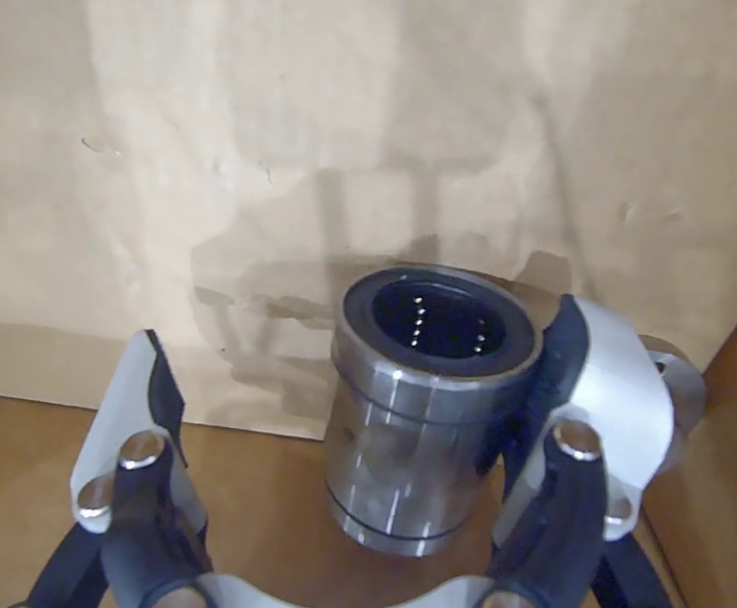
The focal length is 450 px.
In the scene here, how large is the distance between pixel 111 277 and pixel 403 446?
0.11 meters

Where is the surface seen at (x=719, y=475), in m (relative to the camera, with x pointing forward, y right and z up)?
(0.131, 0.109, -0.053)

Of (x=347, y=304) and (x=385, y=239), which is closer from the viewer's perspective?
(x=347, y=304)

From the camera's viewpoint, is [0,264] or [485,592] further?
[0,264]

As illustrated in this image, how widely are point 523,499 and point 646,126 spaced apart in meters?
0.09

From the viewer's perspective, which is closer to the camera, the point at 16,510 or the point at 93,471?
the point at 93,471

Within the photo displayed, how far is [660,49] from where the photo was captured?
0.10m

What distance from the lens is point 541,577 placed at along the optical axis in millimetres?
63

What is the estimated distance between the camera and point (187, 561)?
0.07m

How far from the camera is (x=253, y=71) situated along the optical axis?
105 millimetres

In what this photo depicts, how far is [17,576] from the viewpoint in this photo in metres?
0.12

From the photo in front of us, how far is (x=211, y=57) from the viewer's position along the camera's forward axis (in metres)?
0.10

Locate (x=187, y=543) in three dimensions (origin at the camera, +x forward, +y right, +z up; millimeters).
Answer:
(73, -31, -41)

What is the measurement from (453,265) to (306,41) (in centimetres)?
6.8

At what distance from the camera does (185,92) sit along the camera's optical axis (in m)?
0.11

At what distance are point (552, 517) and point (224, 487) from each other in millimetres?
123

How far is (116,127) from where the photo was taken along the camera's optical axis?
0.375 ft

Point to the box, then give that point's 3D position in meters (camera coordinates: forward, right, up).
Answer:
[342,78], at (0.105, -0.007, 0.053)
